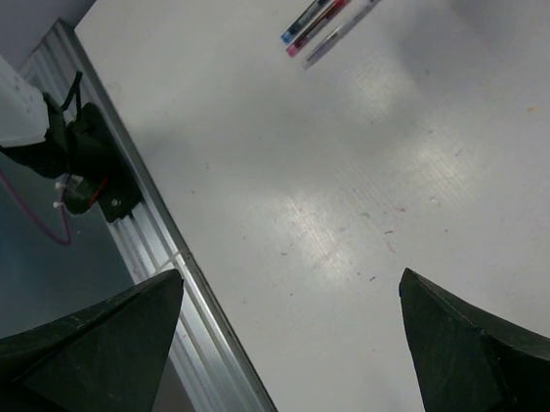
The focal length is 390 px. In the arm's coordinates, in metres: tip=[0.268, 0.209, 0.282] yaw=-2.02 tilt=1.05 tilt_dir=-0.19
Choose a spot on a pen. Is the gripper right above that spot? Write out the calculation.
Pen: at (307, 20)
Going straight down, the gripper lands at: (406, 278)
Offset right in the image ≈ -0.109 m
Offset up in the image ≈ 0.313 m
Image right, in the arm's axes = (cos(yaw), sin(yaw)) = (cos(-2.02), sin(-2.02)) = (-0.434, -0.901)
Image up, in the arm's axes = (-sin(yaw), cos(yaw)) = (0.901, -0.434)
Move = offset right · image right + offset up · image up = -0.109 · (-0.434, -0.901) + 0.313 · (0.901, -0.434) = (0.329, -0.038) m
Goal = tip + move = (0.268, 0.209) + (0.329, -0.038) = (0.597, 0.171) m
Distance to move = √(0.329² + (-0.038)²) = 0.331 m
Lined up (within 0.02 m)? 0.331 ≥ 0.02, so no
